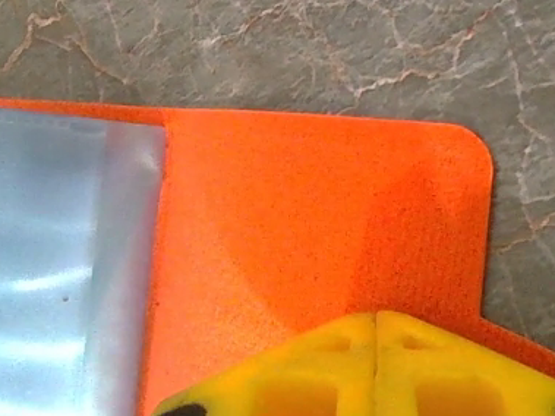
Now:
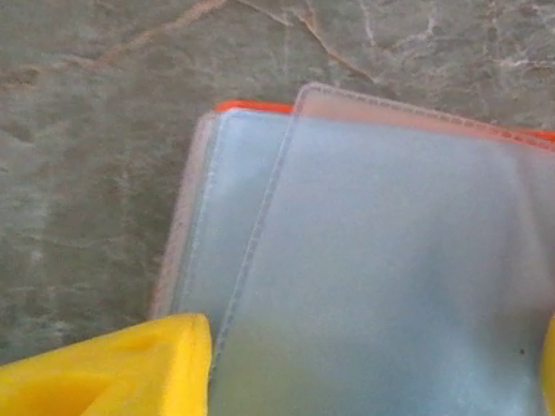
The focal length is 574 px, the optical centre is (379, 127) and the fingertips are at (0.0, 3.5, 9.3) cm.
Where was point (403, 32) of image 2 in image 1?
[139, 35]
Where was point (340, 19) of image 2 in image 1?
[100, 36]
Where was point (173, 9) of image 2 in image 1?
[1, 56]
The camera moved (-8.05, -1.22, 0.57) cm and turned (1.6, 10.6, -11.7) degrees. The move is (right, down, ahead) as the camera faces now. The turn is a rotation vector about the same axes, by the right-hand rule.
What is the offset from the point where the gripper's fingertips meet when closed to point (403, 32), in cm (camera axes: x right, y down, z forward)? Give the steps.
In image 1: (139, 35)
Lens distortion: small
With the camera's turn undone = (139, 35) rotated by (-1.6, -10.6, 11.7) degrees = (30, -19)
Shift in x = 30 - 403 = -373 px
Pixels from centre = 30 - 379 = -349 px
Depth = (focal length * move right - pixels from centre * move ahead) / shift = (574 * (-8.05) - (-349) * 0.57) / (-373) = (-4620.7 - (-198.93)) / (-373) = -4421.77 / (-373) = 11.9 cm
Right of the camera = (x - centre x) * depth / focal length = (403 - 379) * 11.9 / 574 = 0.5 cm
Down from the camera = (y - centre y) * depth / focal length = (32 - 127) * 11.9 / 574 = -2.0 cm
Offset = (right, down, depth) - fingertips = (0.5, -2.0, 11.9) - (0.0, 3.5, 9.3) = (0.5, -5.5, 2.6) cm
Between the fingers? no
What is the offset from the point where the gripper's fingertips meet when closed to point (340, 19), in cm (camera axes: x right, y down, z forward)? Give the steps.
In image 1: (100, 36)
Lens distortion: small
With the camera's turn undone = (100, 36) rotated by (-1.6, -10.6, 11.7) degrees = (-16, -29)
Shift in x = -16 - 340 = -356 px
Pixels from centre = -16 - 379 = -395 px
Depth = (focal length * move right - pixels from centre * move ahead) / shift = (574 * (-8.05) - (-395) * 0.57) / (-356) = (-4620.7 - (-225.15)) / (-356) = -4395.55 / (-356) = 12.3 cm
Right of the camera = (x - centre x) * depth / focal length = (340 - 379) * 12.3 / 574 = -0.8 cm
Down from the camera = (y - centre y) * depth / focal length = (19 - 127) * 12.3 / 574 = -2.3 cm
Offset = (right, down, depth) - fingertips = (-0.8, -2.3, 12.3) - (0.0, 3.5, 9.3) = (-0.8, -5.8, 3.0) cm
Between the fingers? no
